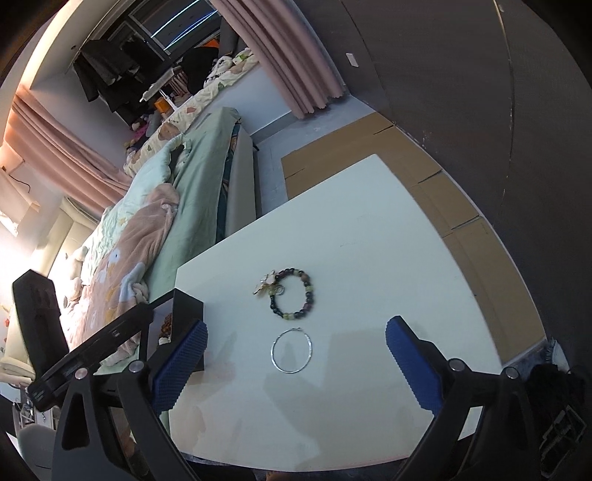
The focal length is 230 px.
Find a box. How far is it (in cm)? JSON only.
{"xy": [461, 224], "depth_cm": 60.6}
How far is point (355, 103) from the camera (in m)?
1.308
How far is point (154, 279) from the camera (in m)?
0.498
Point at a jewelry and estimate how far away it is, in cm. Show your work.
Location: (270, 283)
Endpoints: (272, 310), (305, 273)
Size in the image = √((305 - 272)² + (310 - 273)²) = 50 px
Real size ≈ 6.1 cm
Depth = focal length · real size / size in the image = 230 · 6.1 / 50 = 28.1 cm
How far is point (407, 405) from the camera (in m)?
0.145
